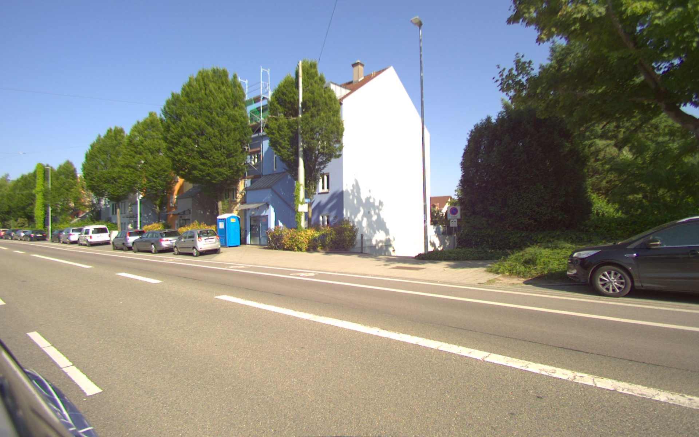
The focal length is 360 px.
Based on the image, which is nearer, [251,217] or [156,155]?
[251,217]

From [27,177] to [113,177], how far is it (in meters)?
39.3

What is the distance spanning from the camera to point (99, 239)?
110 ft

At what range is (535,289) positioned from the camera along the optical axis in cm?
896

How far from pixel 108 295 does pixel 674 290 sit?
1166cm

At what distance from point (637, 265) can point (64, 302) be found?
11586 mm

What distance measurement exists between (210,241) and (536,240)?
54.3ft

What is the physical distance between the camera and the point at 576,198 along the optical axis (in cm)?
1438

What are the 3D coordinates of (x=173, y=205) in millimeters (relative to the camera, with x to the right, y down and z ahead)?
(-18950, -1205, 40291)

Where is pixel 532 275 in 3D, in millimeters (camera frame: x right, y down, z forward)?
(5396, 1605, 10386)

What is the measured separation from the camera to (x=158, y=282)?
9715 millimetres

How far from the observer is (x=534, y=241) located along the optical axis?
1465 centimetres

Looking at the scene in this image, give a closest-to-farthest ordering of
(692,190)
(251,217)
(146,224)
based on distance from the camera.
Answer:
(692,190) → (251,217) → (146,224)

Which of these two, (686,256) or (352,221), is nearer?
(686,256)

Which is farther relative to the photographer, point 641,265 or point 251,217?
point 251,217

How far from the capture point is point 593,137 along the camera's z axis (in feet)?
77.2

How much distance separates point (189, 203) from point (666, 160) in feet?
103

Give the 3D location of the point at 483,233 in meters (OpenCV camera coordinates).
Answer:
(6.07, 0.68, 15.83)

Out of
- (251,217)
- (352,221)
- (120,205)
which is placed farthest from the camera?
(120,205)

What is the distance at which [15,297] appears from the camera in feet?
26.1

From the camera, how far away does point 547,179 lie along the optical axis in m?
14.1

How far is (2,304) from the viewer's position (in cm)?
719

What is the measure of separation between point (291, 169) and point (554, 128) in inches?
550
